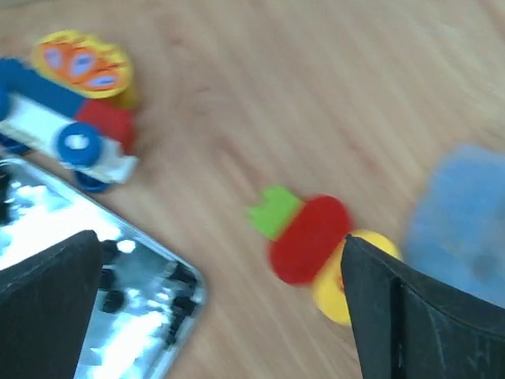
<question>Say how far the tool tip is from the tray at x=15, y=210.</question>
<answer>8.7 in</answer>
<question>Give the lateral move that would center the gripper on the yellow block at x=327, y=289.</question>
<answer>Right 2.5 in</answer>
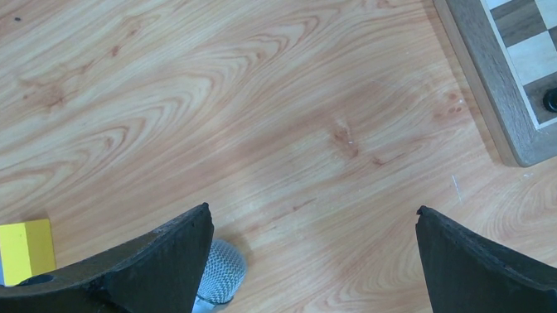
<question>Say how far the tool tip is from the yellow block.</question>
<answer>11.0 in</answer>
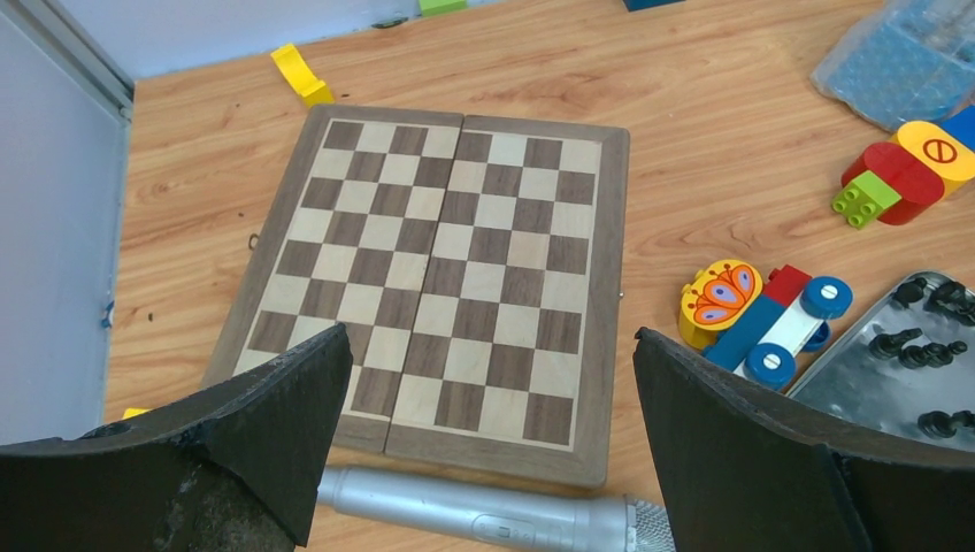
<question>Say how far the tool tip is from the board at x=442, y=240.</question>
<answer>9.7 in</answer>
